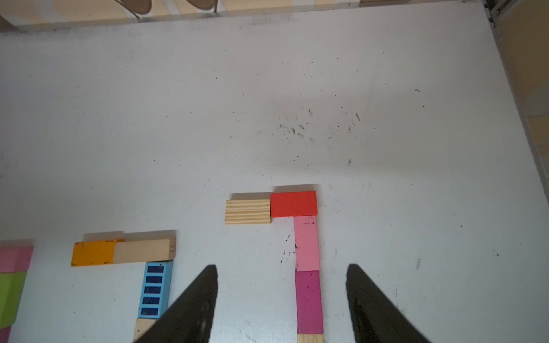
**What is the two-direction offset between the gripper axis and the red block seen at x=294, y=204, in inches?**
0.8 inches to the right / 2.7 inches down

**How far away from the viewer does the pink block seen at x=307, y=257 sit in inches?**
9.5 inches

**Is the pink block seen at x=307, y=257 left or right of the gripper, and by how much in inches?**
1.4 inches to the right

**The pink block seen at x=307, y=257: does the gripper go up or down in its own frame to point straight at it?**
down

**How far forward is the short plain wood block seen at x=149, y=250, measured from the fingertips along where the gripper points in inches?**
4.7 inches

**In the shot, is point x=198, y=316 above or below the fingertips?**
below

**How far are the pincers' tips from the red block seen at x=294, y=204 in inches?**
6.5 inches

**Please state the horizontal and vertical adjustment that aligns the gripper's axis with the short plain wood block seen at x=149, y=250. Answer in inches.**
6.8 inches to the left / 4.7 inches down

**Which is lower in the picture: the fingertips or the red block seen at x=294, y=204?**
the fingertips

